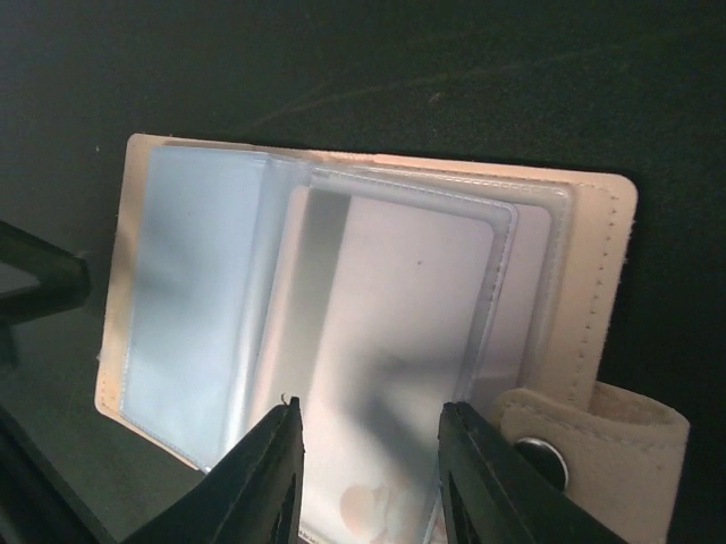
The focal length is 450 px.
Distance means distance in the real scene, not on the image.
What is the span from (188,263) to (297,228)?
44 mm

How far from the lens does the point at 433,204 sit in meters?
0.103

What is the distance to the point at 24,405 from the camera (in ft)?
0.671

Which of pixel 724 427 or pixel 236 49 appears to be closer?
pixel 724 427

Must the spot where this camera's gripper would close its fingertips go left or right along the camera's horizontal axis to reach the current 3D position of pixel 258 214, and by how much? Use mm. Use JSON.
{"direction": "left", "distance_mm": 32}

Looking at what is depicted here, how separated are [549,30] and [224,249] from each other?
0.333 ft

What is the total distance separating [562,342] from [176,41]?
6.38 inches

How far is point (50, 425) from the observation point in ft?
0.631

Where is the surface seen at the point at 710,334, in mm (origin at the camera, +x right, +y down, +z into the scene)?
(64, 11, 80)

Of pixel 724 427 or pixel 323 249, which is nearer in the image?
pixel 724 427

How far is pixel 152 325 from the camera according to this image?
5.92 inches

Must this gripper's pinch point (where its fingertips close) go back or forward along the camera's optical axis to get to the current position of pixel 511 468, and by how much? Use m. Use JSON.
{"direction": "back", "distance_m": 0.032}

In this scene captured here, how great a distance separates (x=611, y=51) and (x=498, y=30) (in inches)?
1.00

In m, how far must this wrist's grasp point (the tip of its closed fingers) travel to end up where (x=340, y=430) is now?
0.018

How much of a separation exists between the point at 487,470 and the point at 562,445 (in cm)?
2.3

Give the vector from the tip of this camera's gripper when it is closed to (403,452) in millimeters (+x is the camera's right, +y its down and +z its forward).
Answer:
(8, 8, 7)

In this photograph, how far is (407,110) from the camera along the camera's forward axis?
11.3cm

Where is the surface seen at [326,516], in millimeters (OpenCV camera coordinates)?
(-8, 62, 112)

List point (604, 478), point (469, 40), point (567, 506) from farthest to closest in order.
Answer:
point (469, 40), point (604, 478), point (567, 506)

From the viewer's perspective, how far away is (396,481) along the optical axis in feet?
0.339

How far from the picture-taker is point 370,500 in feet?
0.349

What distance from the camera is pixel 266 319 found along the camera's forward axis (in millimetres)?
124

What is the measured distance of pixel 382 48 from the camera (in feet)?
0.384

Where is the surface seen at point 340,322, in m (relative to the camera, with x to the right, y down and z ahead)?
(-0.004, 0.012, 0.112)

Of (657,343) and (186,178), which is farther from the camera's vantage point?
(186,178)

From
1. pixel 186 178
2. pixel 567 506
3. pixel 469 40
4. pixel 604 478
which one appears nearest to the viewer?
pixel 567 506

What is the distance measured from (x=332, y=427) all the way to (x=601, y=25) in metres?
0.109
